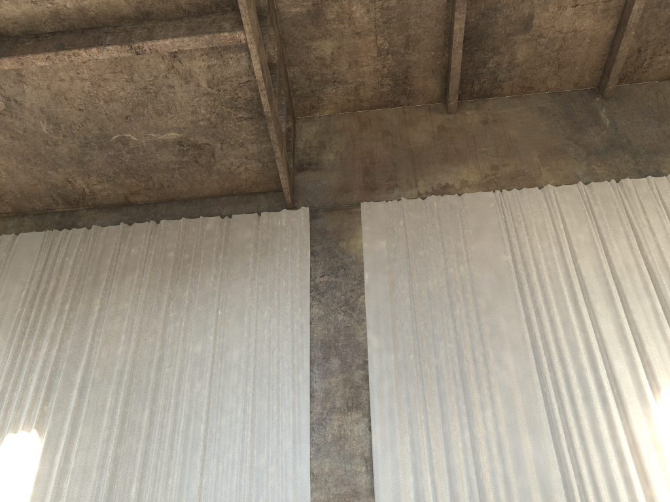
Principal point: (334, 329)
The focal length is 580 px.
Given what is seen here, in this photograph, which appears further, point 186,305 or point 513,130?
point 513,130

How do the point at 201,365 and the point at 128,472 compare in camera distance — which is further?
the point at 201,365

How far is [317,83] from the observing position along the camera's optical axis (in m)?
11.9

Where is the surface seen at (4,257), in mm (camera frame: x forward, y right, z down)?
(11030, -6345, -1360)

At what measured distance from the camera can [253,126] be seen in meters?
10.1

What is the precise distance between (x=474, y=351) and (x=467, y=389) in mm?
680

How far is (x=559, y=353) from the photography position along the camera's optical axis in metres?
8.79

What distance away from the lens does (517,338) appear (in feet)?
29.4

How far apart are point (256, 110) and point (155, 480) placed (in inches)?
247

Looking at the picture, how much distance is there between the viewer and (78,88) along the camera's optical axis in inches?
371

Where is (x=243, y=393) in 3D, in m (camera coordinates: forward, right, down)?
(8.93, -1.42, 1.00)

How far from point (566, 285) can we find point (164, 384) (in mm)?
6720

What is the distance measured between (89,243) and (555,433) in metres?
8.87

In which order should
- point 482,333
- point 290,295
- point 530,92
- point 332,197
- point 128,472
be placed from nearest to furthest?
1. point 128,472
2. point 482,333
3. point 290,295
4. point 332,197
5. point 530,92

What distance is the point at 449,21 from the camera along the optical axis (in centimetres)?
1088

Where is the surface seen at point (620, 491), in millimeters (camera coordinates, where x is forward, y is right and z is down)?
(7595, 3772, 2158)

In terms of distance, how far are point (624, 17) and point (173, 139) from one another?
865cm

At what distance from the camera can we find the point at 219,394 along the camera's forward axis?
355 inches

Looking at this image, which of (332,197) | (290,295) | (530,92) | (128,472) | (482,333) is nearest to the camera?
(128,472)

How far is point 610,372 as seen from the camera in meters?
8.55

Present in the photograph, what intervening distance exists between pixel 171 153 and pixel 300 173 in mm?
2551

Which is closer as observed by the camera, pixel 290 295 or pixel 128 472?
pixel 128 472

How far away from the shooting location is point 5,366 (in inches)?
382
